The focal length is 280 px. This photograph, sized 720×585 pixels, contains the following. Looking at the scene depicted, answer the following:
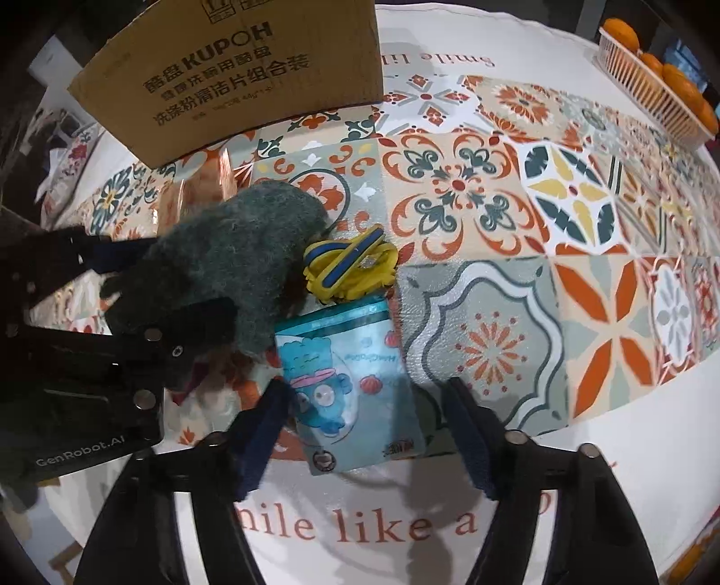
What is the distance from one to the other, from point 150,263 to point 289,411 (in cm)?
9.7

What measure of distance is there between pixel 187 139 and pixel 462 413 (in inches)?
10.95

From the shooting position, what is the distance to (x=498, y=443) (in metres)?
0.071

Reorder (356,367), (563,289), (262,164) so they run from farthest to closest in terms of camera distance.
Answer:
(262,164) > (563,289) > (356,367)

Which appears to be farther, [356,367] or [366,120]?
[366,120]

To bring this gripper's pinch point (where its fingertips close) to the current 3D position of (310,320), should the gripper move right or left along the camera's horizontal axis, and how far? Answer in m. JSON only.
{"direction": "left", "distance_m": 0.024}

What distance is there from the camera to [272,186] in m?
0.129

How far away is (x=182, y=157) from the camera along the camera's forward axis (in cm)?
19.4

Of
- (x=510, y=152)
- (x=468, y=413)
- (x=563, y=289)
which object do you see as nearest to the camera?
(x=468, y=413)

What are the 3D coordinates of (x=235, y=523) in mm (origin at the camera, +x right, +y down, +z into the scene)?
(-31, 51, 46)

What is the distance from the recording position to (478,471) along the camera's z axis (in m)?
0.073

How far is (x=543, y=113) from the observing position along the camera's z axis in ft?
0.518

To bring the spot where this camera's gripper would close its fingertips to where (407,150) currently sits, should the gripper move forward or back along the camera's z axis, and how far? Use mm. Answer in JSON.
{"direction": "forward", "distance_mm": 31}

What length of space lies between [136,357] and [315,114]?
8.23 inches

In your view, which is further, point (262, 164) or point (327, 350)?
point (262, 164)

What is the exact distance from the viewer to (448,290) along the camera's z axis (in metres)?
0.140

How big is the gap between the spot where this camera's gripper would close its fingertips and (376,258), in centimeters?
6.1

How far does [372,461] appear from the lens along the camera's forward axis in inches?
4.00

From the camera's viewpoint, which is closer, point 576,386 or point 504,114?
point 576,386

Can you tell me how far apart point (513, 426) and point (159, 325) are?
16.7 cm

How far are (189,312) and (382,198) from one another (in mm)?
121

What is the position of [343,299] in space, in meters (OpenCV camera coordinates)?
(-0.009, -0.004, 0.117)

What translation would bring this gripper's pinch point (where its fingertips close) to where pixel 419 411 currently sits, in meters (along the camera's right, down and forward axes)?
(0.026, 0.014, 0.001)

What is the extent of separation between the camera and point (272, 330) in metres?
0.120

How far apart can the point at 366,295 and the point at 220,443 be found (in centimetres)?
8.1

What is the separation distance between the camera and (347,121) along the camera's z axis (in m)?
0.173

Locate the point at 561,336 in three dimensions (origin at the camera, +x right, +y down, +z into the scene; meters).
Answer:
(0.110, 0.015, 0.126)
